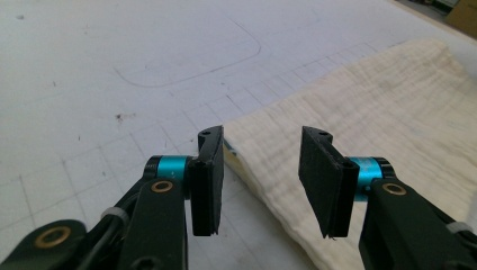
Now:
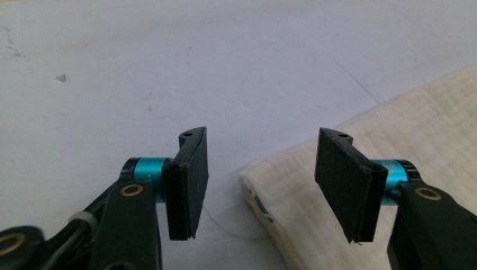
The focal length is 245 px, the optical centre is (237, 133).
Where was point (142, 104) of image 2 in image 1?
[80, 31]
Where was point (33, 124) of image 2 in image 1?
[0, 38]
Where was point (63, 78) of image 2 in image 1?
[21, 17]
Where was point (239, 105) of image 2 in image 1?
[149, 33]
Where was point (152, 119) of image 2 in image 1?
[87, 38]
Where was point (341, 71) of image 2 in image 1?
[226, 19]
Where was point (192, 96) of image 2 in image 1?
[117, 28]
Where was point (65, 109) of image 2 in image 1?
[24, 32]
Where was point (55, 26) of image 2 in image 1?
out of view
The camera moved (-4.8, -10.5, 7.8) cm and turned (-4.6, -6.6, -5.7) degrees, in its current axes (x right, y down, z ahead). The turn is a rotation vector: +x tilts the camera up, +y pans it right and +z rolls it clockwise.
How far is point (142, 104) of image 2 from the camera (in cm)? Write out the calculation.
Same point in image 1: (80, 31)
Lens distortion: small
With the camera's turn undone = (80, 31) rotated by (4.6, 6.6, 5.7) degrees = (123, 1)
Shift in y = 1 - 104 = -103 px
Pixels from centre = 1 - 133 = -132 px
Depth = (focal length * move down - pixels from centre * move ahead) / shift = (245 * (-10.5) - (-132) * 7.8) / (-103) = (-2572.5 - (-1029.6)) / (-103) = -1542.9 / (-103) = 15.0 cm
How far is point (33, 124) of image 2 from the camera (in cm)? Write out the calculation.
Same point in image 1: (0, 38)
Lens distortion: small
With the camera's turn undone = (0, 38) rotated by (4.6, 6.6, 5.7) degrees = (53, 4)
Shift in y = 4 - 124 = -120 px
Pixels from centre = 4 - 133 = -129 px
Depth = (focal length * move down - pixels from centre * move ahead) / shift = (245 * (-10.5) - (-129) * 7.8) / (-120) = (-2572.5 - (-1006.2)) / (-120) = -1566.3 / (-120) = 13.1 cm
